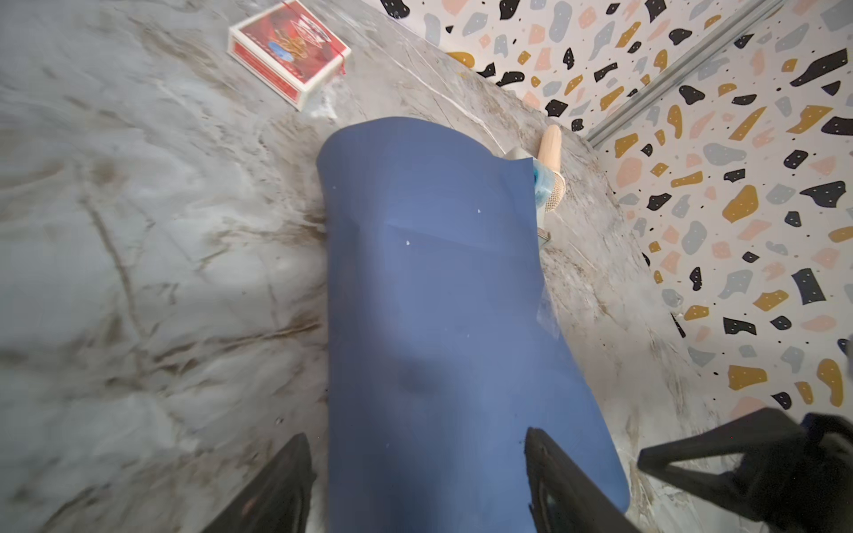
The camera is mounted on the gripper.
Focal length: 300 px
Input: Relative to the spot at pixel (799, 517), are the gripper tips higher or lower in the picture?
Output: higher
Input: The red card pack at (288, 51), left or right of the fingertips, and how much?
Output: 9.9 cm left
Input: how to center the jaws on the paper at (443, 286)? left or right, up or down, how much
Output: 1.3 cm right, 1.9 cm up
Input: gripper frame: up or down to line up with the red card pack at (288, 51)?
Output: up
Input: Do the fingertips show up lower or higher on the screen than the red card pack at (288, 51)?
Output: lower
